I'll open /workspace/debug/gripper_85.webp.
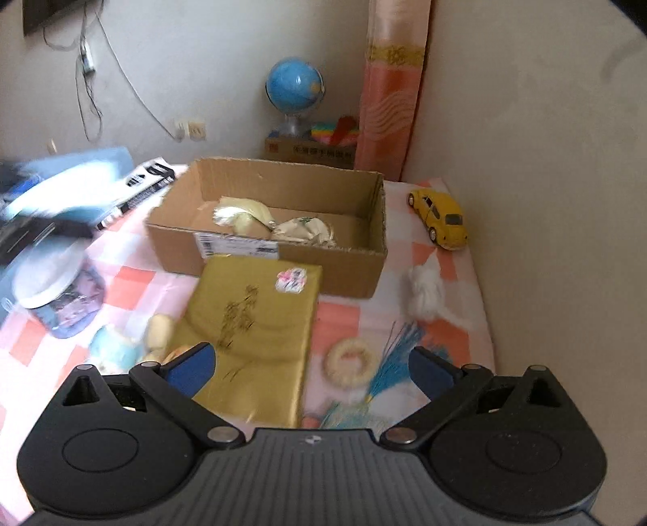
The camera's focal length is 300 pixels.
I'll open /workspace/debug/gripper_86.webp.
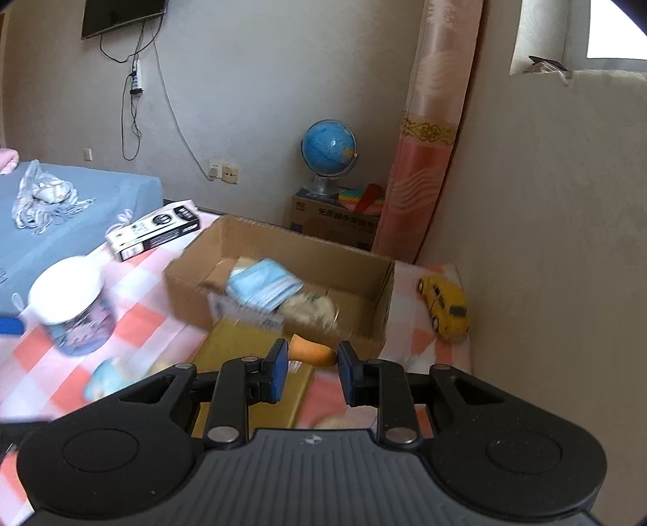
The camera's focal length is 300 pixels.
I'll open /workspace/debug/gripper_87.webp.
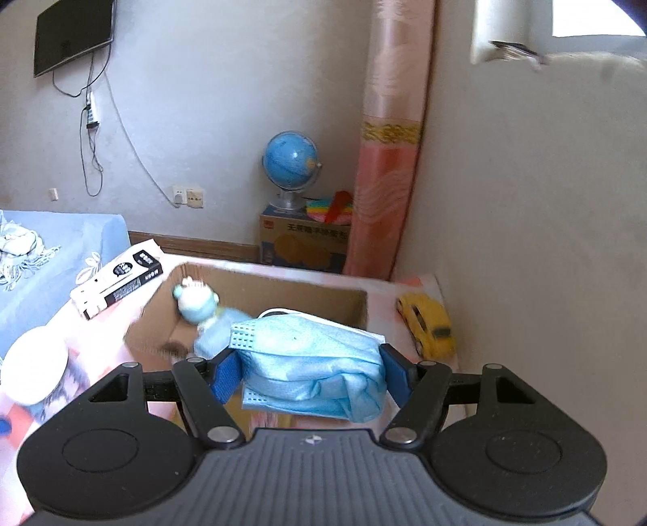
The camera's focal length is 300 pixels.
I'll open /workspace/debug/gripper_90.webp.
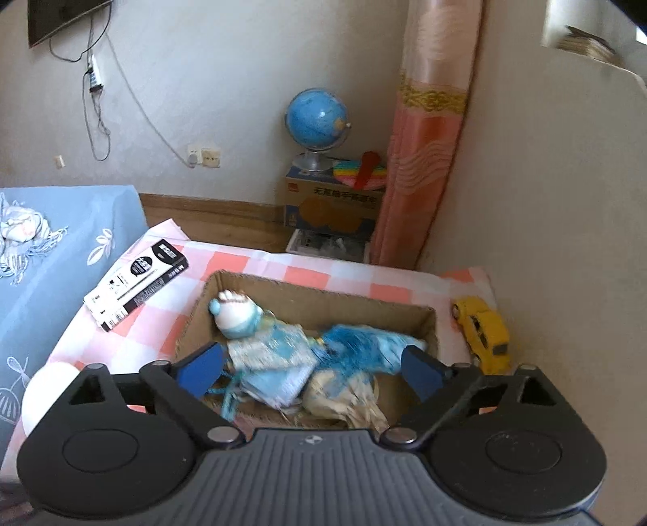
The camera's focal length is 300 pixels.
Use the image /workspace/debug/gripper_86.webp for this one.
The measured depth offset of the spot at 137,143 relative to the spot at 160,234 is 922 millimeters.
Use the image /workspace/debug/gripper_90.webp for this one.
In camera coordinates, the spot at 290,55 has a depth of 844 millimeters.
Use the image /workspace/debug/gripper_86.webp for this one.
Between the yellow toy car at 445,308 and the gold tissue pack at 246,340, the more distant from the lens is the yellow toy car.
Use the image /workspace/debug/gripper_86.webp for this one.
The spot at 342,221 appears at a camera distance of 1060 millimeters.
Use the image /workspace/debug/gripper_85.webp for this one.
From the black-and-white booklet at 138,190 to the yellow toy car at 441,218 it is 425 millimeters.
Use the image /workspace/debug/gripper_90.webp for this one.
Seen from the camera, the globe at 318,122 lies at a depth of 828 millimeters.
